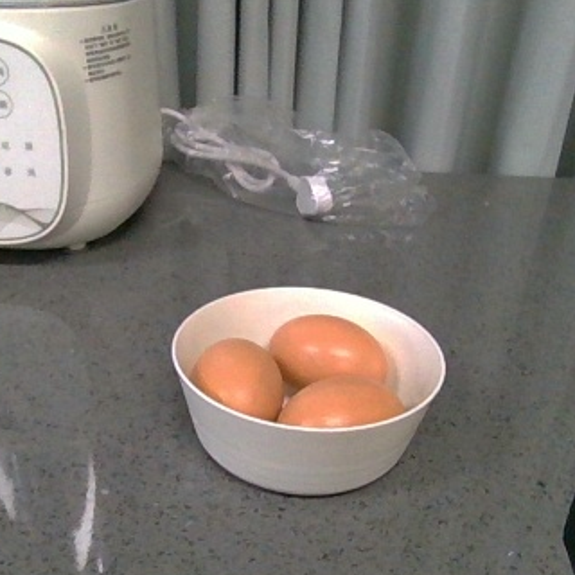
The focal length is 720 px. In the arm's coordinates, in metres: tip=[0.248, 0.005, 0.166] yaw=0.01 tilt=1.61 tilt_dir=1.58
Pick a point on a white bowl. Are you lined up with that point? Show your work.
White bowl: at (308, 462)
Where the gripper would land if it went straight down: below the picture
Gap right in the picture ≈ 0.030 m
Gap up in the picture ≈ 0.147 m
Picture right, in the arm's axes = (cos(yaw), sin(yaw)) = (cos(0.01), sin(0.01)) = (1.000, 0.010)
Picture up, in the arm's axes = (-sin(yaw), cos(yaw)) = (-0.010, 1.000)
Move = gap right × picture right + gap up × picture up = 0.030 × (1.000, 0.010) + 0.147 × (-0.010, 1.000) = (0.029, 0.147) m
Target = tip + move = (0.248, 0.005) + (0.029, 0.147) = (0.277, 0.152) m
Distance to move = √(0.029² + 0.147²) = 0.150 m
Lined up (within 0.02 m)? 0.150 ≥ 0.02, so no
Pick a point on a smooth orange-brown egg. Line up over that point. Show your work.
Smooth orange-brown egg: at (313, 347)
Where the gripper would land if it went straight down: below the picture
Gap right in the picture ≈ 0.041 m
Gap up in the picture ≈ 0.217 m
Picture right, in the arm's axes = (cos(yaw), sin(yaw)) = (cos(0.01), sin(0.01)) = (1.000, 0.010)
Picture up, in the arm's axes = (-sin(yaw), cos(yaw)) = (-0.010, 1.000)
Move = gap right × picture right + gap up × picture up = 0.041 × (1.000, 0.010) + 0.217 × (-0.010, 1.000) = (0.039, 0.217) m
Target = tip + move = (0.248, 0.005) + (0.039, 0.217) = (0.287, 0.222) m
Distance to move = √(0.039² + 0.217²) = 0.220 m
Lined up already (within 0.02 m)? 0.220 ≥ 0.02, so no
